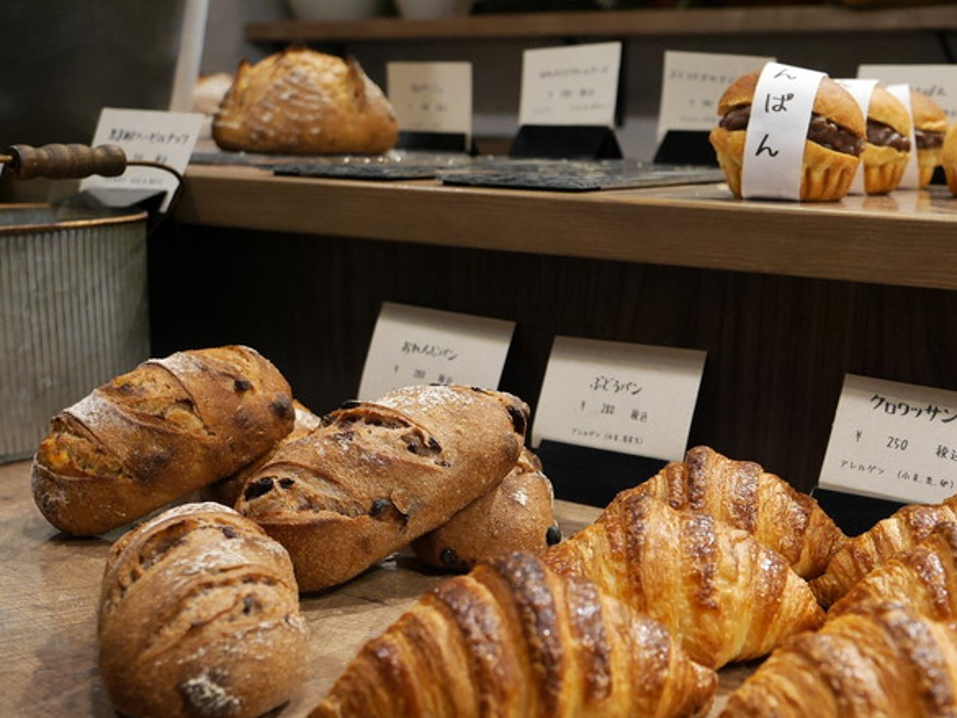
Is the oval bread loaf at (157, 435)'s width under 36 mm? True or false?

false

How wide is the flour-dusted bread at (381, 475) where the fingers would close on it? Roughly is fine.

71 mm

Depth to the price card at (907, 440), please. Roughly is fine.

935 mm

